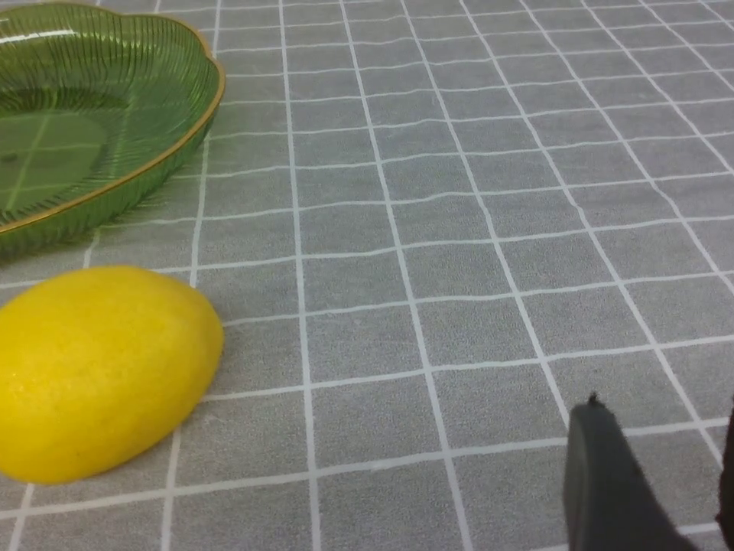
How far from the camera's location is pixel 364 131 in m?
0.42

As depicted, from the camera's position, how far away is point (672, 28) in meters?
0.52

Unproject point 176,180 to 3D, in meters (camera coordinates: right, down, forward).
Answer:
(-0.102, -0.051, 0.380)

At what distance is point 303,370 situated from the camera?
0.28m

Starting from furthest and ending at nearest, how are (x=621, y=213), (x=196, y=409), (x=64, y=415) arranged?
1. (x=621, y=213)
2. (x=196, y=409)
3. (x=64, y=415)

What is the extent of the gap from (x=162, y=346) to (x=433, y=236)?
0.499ft

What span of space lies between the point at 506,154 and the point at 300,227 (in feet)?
0.43

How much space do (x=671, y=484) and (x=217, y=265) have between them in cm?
21.2

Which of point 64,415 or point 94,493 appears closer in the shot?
point 64,415

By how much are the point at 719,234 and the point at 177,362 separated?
0.26 m

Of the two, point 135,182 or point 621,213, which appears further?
point 621,213

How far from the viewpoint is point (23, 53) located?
45.6 cm

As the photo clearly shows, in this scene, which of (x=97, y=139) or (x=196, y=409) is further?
(x=97, y=139)

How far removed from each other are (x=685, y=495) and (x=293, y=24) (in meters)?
0.44

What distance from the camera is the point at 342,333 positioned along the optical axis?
0.957ft

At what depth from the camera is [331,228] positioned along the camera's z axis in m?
0.35

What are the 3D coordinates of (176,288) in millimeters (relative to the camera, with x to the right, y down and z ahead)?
(-69, 5, 257)

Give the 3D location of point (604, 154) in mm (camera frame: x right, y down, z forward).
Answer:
(135, -69, 391)

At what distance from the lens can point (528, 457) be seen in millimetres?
244

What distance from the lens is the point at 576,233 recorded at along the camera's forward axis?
339mm

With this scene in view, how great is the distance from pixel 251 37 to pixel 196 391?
34.9 cm

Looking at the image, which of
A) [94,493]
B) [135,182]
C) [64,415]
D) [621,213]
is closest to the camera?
[64,415]

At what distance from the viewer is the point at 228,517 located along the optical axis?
0.23 metres
